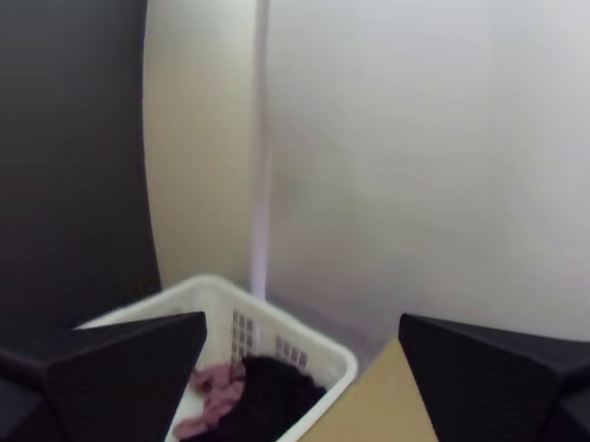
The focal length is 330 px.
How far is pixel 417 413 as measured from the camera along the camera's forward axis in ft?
1.212

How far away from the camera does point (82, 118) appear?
2.713ft

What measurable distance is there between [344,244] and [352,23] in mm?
453

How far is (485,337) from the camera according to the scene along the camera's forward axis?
0.063m

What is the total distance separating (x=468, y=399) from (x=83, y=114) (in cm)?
110.2

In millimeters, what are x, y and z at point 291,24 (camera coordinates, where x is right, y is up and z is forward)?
(-10, 415, 597)

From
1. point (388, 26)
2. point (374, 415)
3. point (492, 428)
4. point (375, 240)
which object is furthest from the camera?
point (375, 240)

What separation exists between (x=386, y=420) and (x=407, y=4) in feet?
2.129

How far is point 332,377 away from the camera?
1.675 feet

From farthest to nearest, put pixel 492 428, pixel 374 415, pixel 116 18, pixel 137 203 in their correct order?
1. pixel 137 203
2. pixel 116 18
3. pixel 374 415
4. pixel 492 428

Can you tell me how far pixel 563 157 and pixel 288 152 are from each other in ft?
1.796

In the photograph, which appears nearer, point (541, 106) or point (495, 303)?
point (541, 106)

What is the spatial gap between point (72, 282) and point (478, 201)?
1198 millimetres

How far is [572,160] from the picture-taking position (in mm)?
366

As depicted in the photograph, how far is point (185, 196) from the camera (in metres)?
0.968

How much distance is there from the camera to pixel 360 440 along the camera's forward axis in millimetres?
335

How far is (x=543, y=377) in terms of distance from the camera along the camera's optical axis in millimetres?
42

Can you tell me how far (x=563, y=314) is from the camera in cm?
42.4

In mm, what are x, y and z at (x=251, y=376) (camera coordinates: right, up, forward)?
(-89, -310, 598)

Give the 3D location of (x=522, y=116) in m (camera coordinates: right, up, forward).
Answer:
(0.353, 0.169, 0.402)

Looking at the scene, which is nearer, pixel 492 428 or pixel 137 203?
pixel 492 428

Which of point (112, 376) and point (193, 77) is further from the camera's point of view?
point (193, 77)

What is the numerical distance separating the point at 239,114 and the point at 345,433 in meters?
0.677
